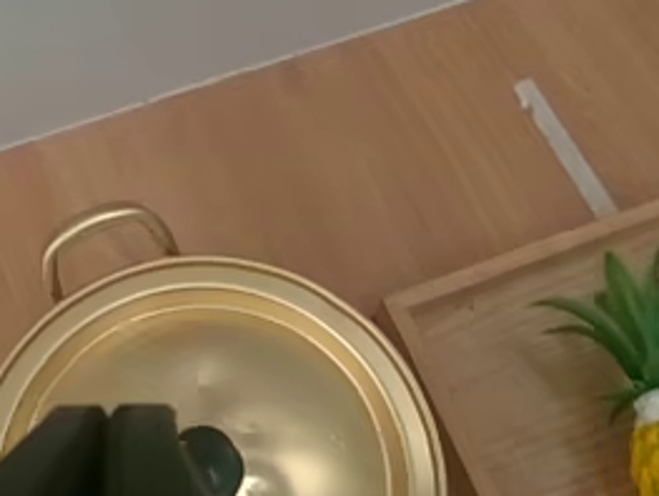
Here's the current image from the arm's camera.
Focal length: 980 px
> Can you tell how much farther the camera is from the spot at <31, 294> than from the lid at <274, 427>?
3.5 inches
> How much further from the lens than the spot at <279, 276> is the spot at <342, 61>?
5.5 inches
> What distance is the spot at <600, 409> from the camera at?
17.4 inches
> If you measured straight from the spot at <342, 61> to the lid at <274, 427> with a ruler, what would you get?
9.2 inches
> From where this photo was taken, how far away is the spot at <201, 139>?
19.3 inches
